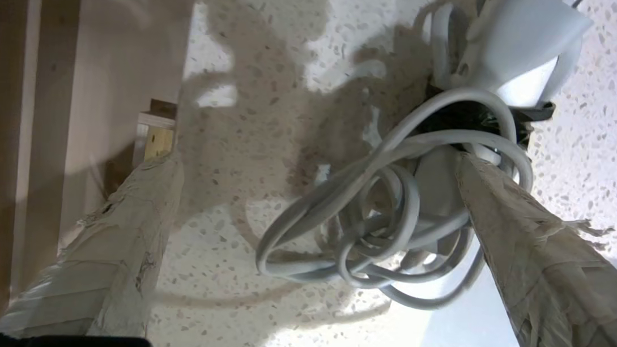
[request] how far away is the spot at (x=449, y=101) from the camera in this shot
A rough figure will do.
[reply] Approx. 164 mm
[request] How far does the camera sit from the spot at (x=327, y=321)? A rough figure will do.
[reply] Approx. 220 mm
[request] Guess how far the spot at (x=160, y=101) is from the lens. A rough figure will do.
[reply] Approx. 700 mm
[request] How far back from the lens is the spot at (x=275, y=98)? A rough figure will do.
[reply] Approx. 192 mm
[request] distance camera the spot at (x=166, y=56)
A rough figure will do.
[reply] Approx. 685 mm
[request] Is the spot at (x=234, y=219) more distant from the camera than 100 mm?
[reply] Yes
